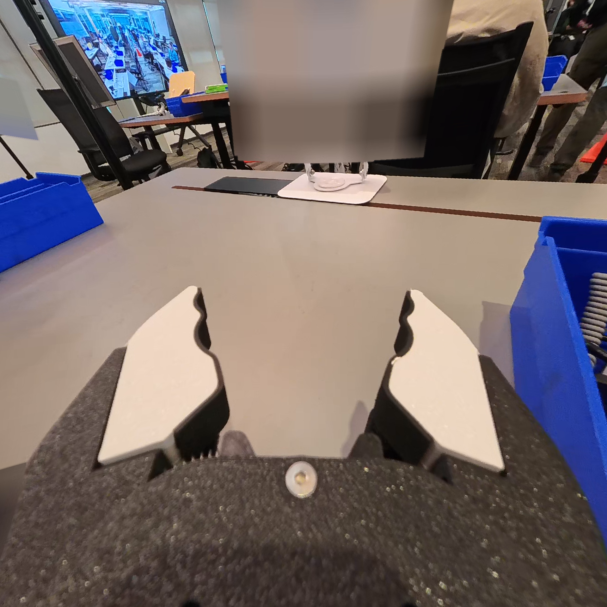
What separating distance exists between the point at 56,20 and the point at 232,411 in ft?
15.399

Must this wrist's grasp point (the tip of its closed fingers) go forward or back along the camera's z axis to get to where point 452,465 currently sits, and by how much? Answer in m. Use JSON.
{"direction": "back", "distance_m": 0.088}

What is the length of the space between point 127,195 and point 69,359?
0.637m

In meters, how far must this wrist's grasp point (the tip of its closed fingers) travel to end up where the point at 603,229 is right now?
0.252

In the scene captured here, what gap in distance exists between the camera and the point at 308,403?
0.229m

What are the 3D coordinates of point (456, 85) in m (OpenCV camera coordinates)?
(0.465, -0.664, 0.775)

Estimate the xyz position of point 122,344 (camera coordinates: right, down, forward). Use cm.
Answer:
(-22.1, 5.0, 31.1)

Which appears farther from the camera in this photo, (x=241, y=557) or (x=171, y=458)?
(x=171, y=458)

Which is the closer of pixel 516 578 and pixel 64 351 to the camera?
pixel 516 578

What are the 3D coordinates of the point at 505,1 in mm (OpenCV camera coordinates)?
(532, -794, 669)

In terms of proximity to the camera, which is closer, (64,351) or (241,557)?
(241,557)

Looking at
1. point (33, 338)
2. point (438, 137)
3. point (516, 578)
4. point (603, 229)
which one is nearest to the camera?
point (516, 578)

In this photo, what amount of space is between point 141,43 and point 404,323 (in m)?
5.310

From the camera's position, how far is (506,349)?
244 mm

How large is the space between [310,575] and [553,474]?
0.180ft

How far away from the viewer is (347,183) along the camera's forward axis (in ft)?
1.925

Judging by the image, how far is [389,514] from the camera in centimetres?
4.5

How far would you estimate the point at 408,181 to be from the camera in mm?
573

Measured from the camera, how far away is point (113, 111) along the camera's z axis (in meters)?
3.991

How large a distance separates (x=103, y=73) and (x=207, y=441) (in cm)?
491.7

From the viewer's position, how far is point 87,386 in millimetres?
71

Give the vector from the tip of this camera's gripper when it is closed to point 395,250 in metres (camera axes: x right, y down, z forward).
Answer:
(0.139, -0.070, 0.241)

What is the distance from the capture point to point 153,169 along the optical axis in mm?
2361

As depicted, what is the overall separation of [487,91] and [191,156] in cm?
506.3

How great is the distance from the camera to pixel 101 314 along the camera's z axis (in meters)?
0.357

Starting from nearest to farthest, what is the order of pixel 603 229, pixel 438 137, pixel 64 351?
pixel 603 229, pixel 64 351, pixel 438 137

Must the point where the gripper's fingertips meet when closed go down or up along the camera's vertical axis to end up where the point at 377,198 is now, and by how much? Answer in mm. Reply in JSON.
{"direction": "up", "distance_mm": 208}
